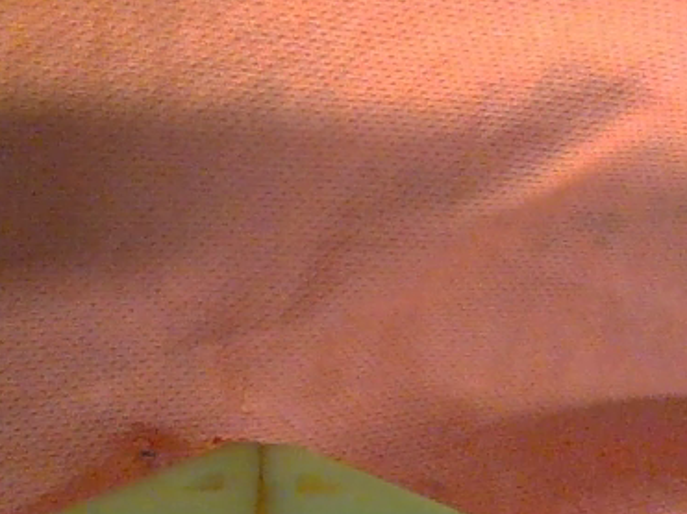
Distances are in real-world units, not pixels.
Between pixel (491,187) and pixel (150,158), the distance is 65 mm.
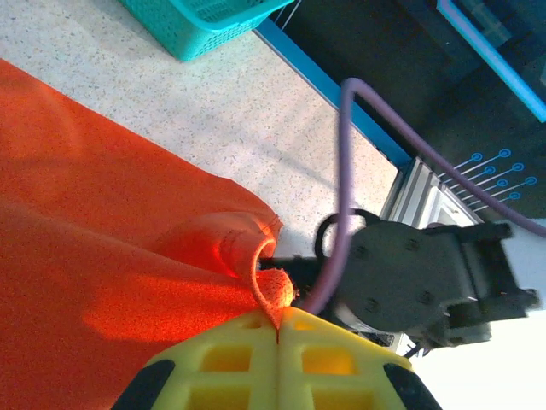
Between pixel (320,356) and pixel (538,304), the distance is 212 mm.
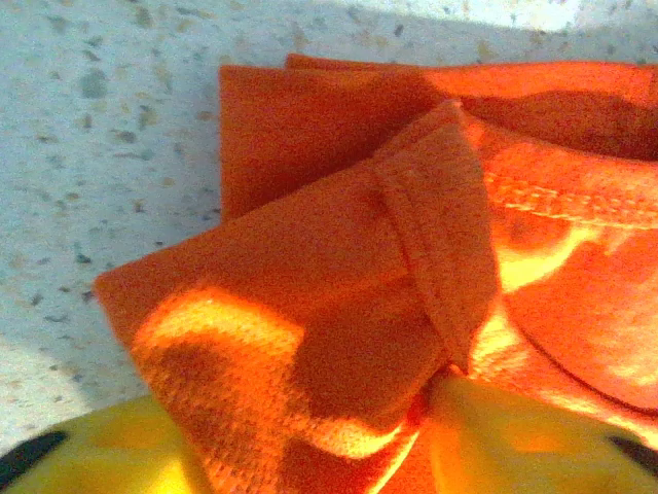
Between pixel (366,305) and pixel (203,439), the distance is 37 mm.
